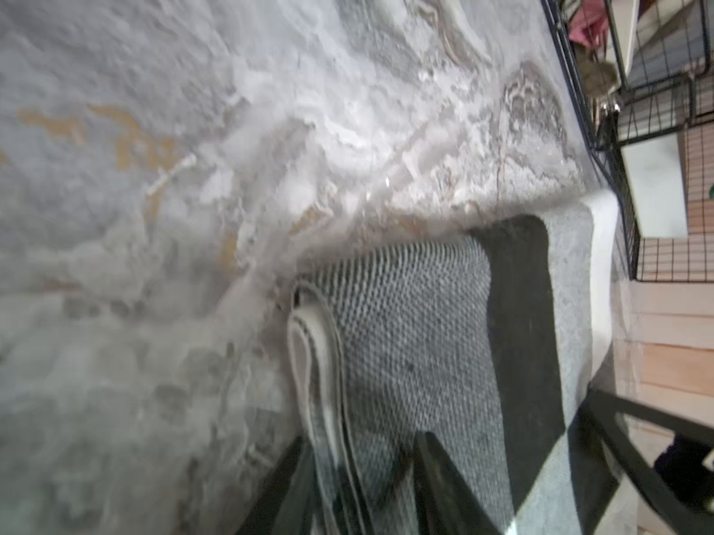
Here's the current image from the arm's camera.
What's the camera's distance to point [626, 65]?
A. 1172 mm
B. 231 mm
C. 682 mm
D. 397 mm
B
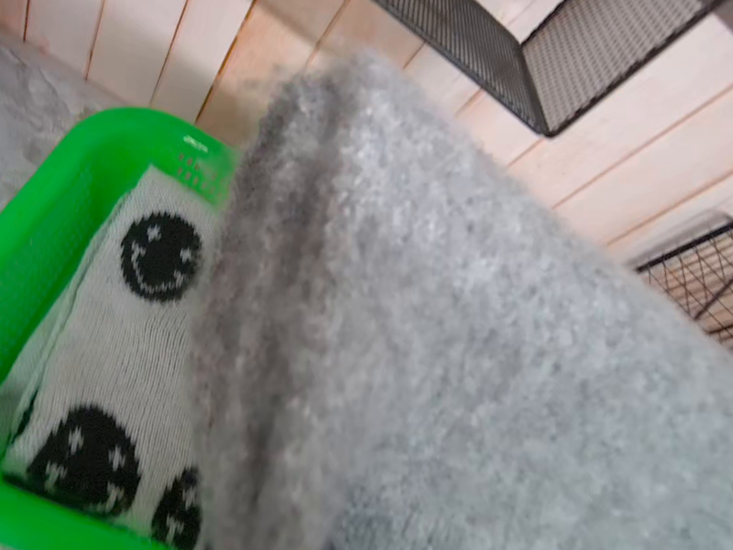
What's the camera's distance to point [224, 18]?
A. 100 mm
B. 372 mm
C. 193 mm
B
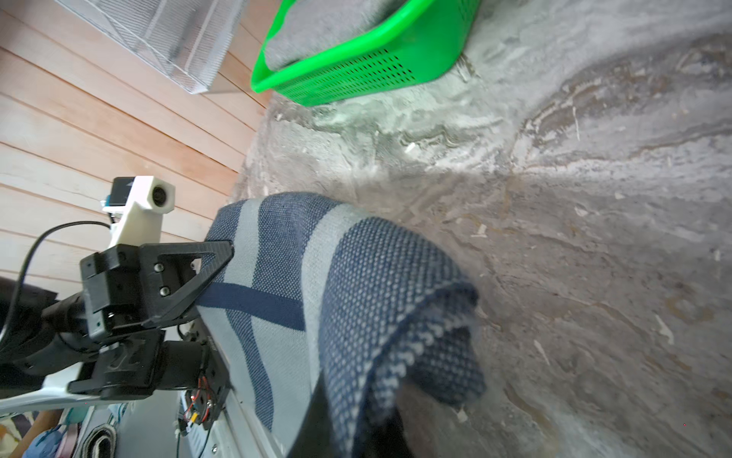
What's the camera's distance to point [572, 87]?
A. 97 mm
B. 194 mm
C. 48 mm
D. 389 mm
B
